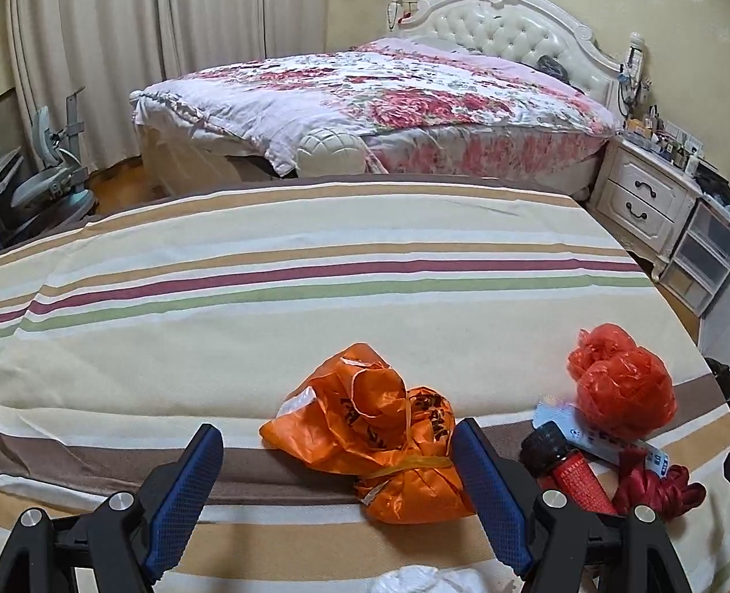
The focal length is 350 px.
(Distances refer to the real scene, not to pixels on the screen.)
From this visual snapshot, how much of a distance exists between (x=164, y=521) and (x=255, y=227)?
0.768 feet

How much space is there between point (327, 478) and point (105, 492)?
0.107 metres

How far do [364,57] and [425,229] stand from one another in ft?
5.967

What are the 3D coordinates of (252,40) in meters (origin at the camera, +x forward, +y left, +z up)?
(2.124, 0.814, 2.052)

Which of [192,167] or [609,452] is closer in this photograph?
[609,452]

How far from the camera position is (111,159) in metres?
1.978

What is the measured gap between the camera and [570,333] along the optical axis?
197 millimetres

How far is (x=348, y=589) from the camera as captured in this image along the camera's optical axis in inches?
3.80

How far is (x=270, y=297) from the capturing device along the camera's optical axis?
0.207 m

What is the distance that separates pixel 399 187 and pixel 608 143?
165.2cm

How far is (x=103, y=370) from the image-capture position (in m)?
0.159

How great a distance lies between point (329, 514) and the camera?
119 millimetres

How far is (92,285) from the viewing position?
0.696 ft

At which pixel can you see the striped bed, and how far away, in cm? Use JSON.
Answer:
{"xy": [217, 307], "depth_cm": 19.9}

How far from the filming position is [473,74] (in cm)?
130.8

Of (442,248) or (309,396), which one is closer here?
(309,396)

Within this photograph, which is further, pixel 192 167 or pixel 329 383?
pixel 192 167

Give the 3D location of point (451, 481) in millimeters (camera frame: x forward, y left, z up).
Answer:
(108, -32, -64)
